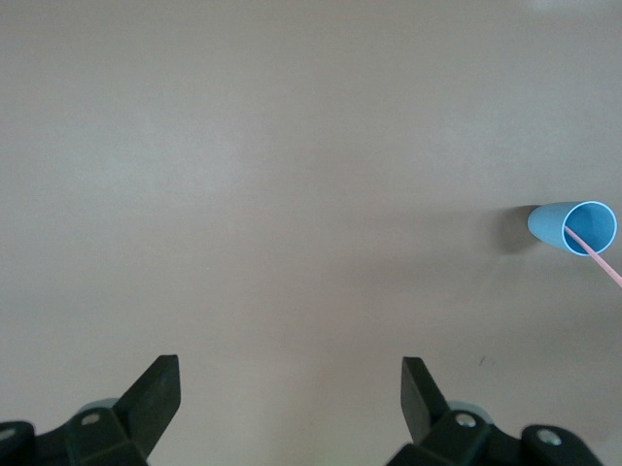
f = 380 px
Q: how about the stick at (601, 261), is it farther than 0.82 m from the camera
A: no
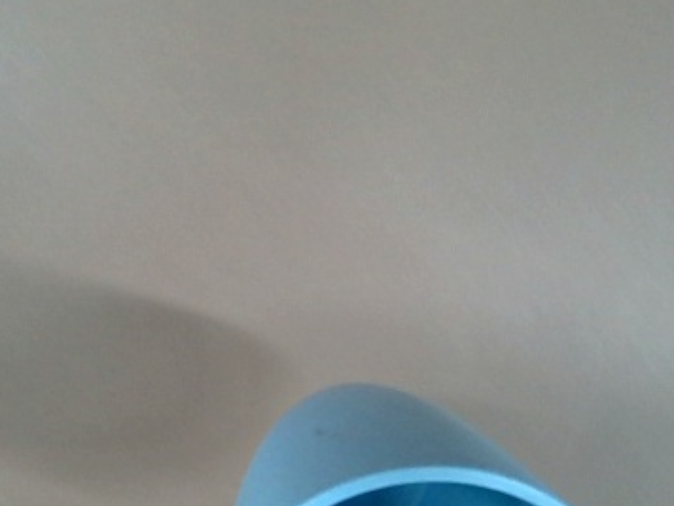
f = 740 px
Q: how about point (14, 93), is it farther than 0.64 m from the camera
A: no
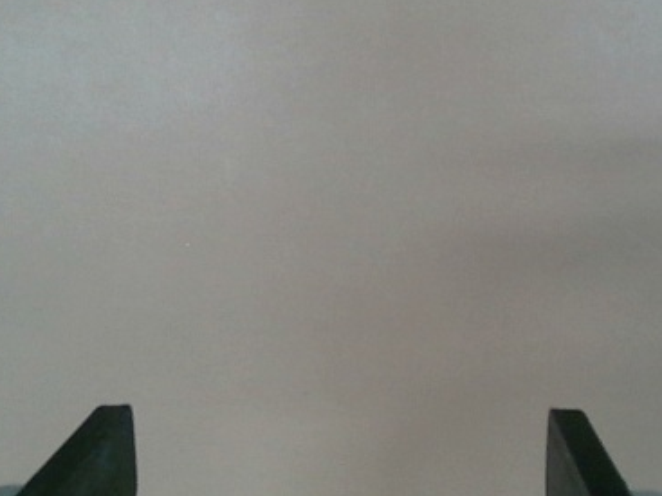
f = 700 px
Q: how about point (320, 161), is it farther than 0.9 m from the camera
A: no
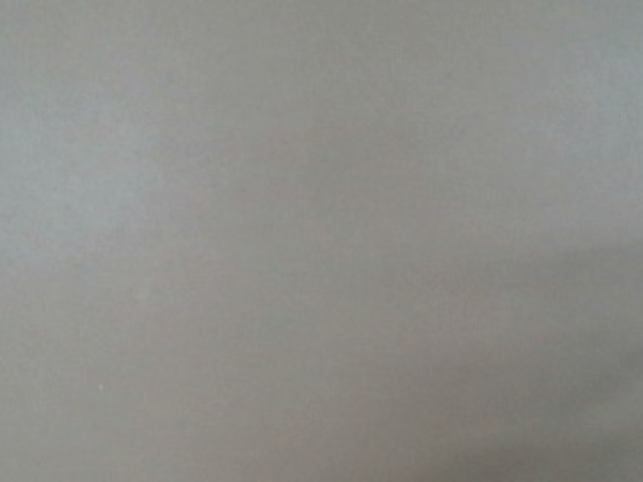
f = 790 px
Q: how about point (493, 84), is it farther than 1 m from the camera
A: no
